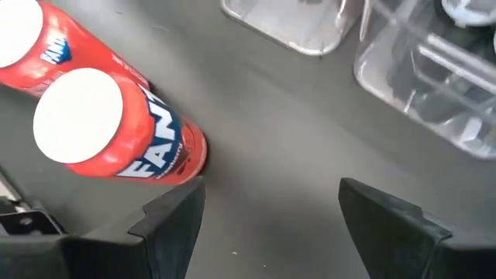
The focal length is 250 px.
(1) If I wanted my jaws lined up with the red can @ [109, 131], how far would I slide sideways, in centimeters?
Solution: left: 8.6
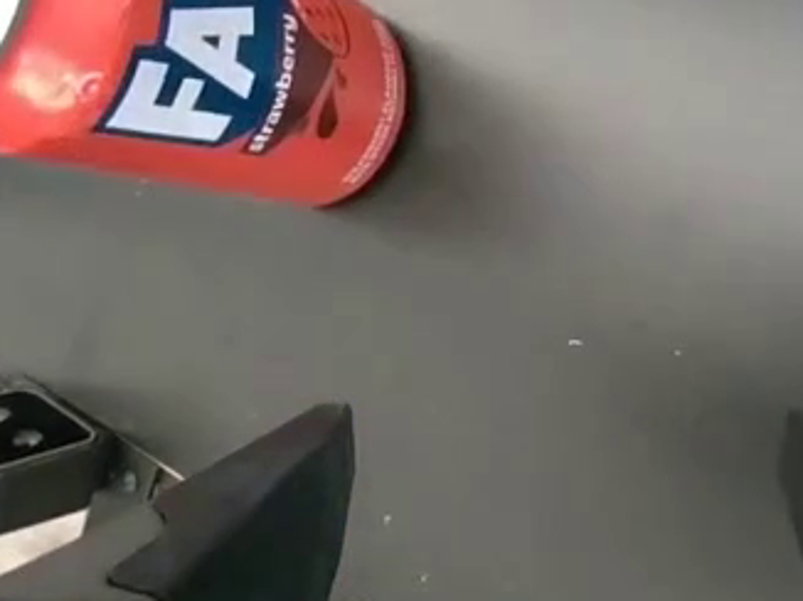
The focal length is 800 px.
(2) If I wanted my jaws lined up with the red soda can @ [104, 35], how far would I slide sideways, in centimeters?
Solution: left: 8.1
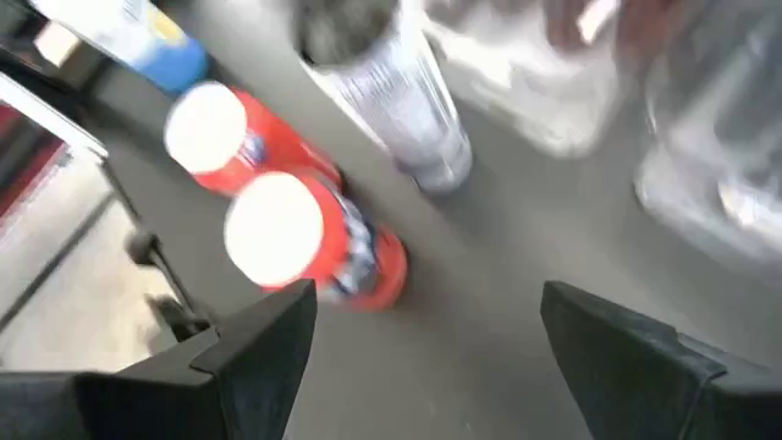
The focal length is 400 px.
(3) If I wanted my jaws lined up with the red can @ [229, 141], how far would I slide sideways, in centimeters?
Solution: left: 11.0
